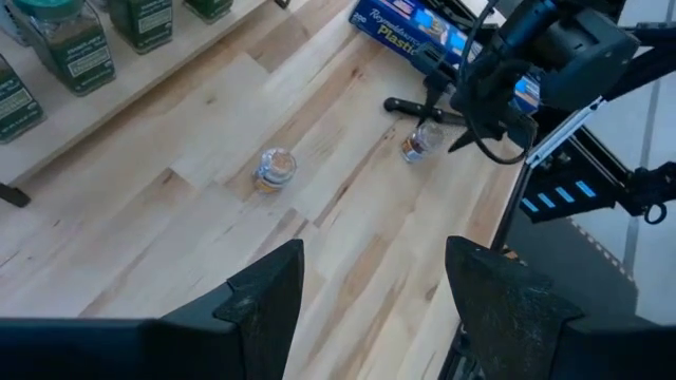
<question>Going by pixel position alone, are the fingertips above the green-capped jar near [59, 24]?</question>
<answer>no</answer>
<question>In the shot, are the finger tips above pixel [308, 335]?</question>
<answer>yes</answer>
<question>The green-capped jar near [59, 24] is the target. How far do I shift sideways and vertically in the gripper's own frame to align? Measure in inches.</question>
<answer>left: 8.4 inches, then up: 3.4 inches</answer>
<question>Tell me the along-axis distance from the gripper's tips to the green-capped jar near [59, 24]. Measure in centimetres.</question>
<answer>17.2 centimetres</answer>
